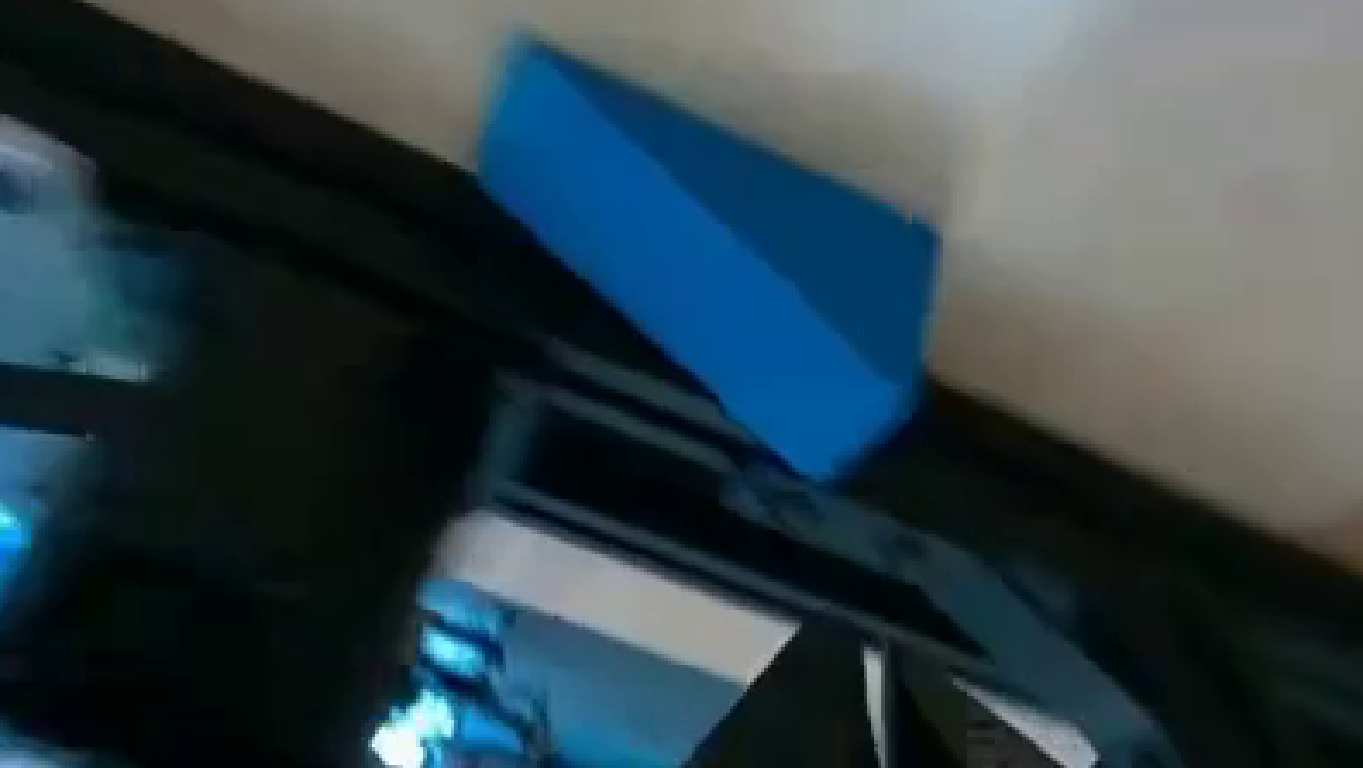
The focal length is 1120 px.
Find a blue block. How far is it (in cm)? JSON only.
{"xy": [765, 270], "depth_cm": 13.3}
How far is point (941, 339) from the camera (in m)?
0.167
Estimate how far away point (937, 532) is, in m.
0.177
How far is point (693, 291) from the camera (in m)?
0.143
